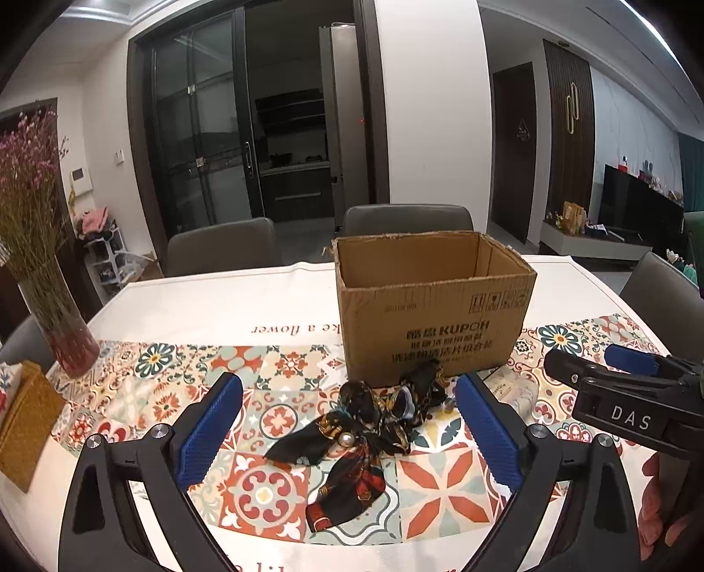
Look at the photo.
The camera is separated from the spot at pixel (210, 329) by 469mm.
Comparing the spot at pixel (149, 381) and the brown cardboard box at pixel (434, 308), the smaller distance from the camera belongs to the brown cardboard box at pixel (434, 308).
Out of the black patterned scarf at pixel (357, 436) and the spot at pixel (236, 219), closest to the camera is the black patterned scarf at pixel (357, 436).
